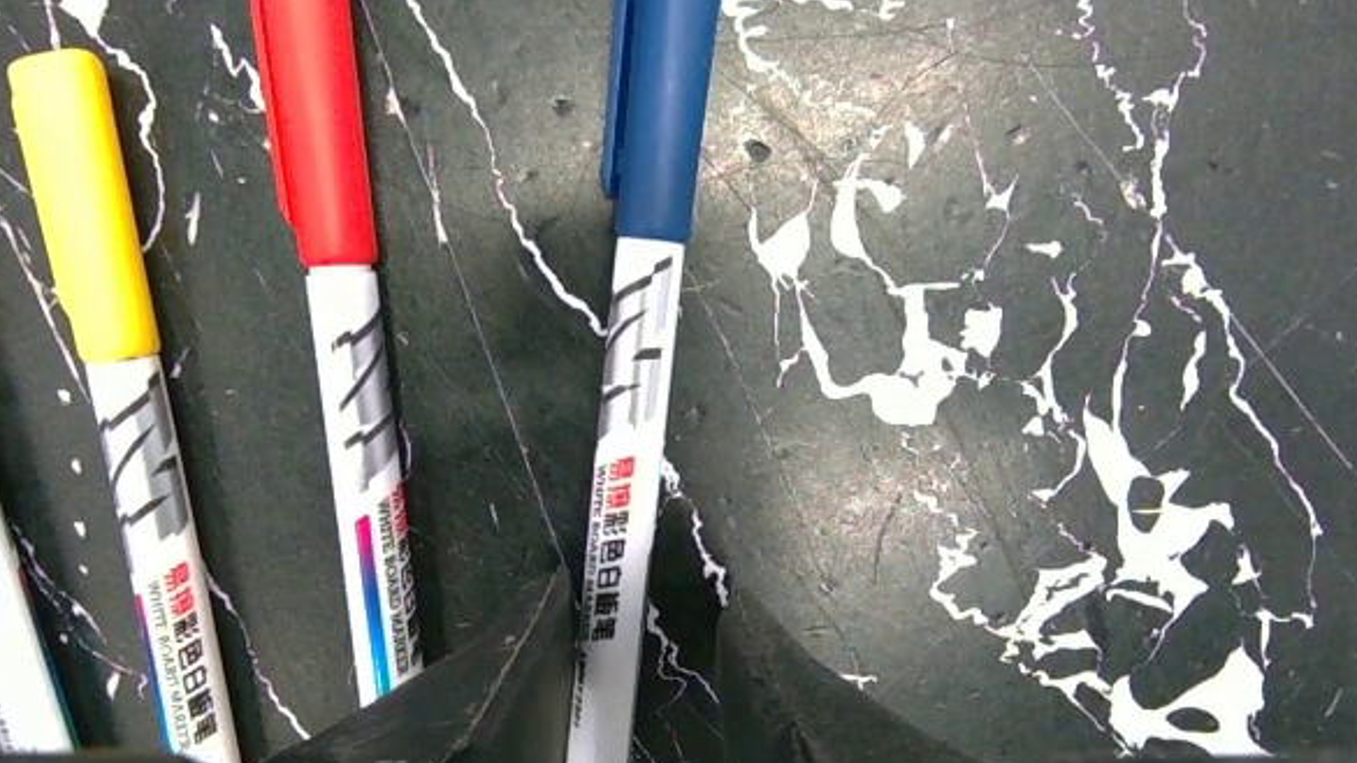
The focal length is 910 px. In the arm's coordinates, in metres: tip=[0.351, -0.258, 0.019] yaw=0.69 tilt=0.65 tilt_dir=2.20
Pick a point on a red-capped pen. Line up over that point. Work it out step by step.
Red-capped pen: at (300, 3)
Going straight down, the gripper lands at: (640, 601)
Offset right in the image ≈ -0.045 m
Offset up in the image ≈ 0.088 m
Image right, in the arm's axes = (cos(yaw), sin(yaw)) = (cos(0.69), sin(0.69)) = (0.771, 0.637)
Image up, in the arm's axes = (-sin(yaw), cos(yaw)) = (-0.637, 0.771)
Move = offset right × image right + offset up × image up = -0.045 × (0.771, 0.637) + 0.088 × (-0.637, 0.771) = (-0.091, 0.039) m
New position = tip + move = (0.351, -0.258) + (-0.091, 0.039) = (0.260, -0.219) m
Distance to move = √((-0.091)² + 0.039²) = 0.099 m
Lined up already (within 0.02 m)? 0.099 ≥ 0.02, so no
